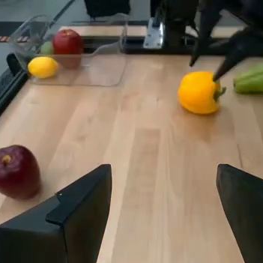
Robot, how far are your fingertips from the glossy yellow bell pepper near (200, 91)?
=> 37.0 cm
